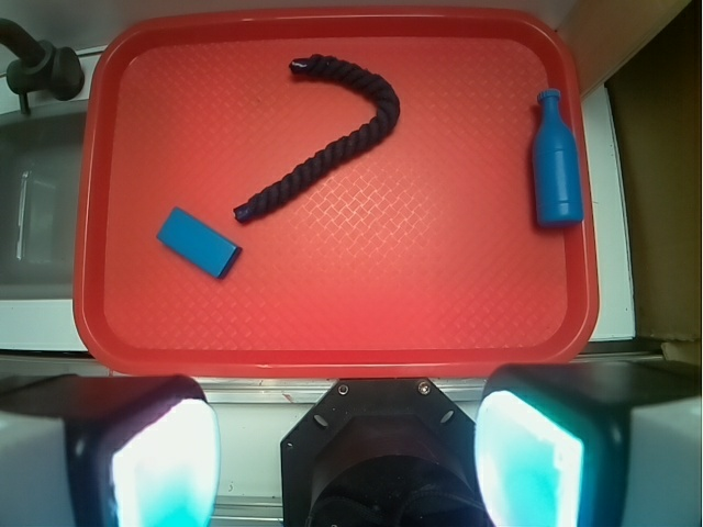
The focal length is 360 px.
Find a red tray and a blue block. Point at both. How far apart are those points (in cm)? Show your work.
Red tray: pixel (330, 329), depth ≈ 29.8 cm
Blue block: pixel (198, 242), depth ≈ 29.5 cm
Difference across the image ≈ 13.0 cm
Depth difference = 29.8 − 29.5 = 0.3 cm
Distance = √(difference across the image² + depth difference²) = √(13.0² + 0.3²) = 13.0 cm
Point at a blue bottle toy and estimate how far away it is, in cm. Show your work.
Pixel: (556, 165)
Edge pixels: (533, 159), (578, 156)
Span in pixels = √((578 − 533)² + (159 − 156)²) = 45 px
Real span ≈ 3.5 cm
Distance from the camera = focal length × real span / span in pixels = 360 × 3.5 / 45 = 28.0 cm
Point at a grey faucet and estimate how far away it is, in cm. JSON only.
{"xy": [33, 66], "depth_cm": 29.0}
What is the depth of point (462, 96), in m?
0.313
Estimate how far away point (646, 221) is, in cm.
28.7
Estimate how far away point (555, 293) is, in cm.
29.9
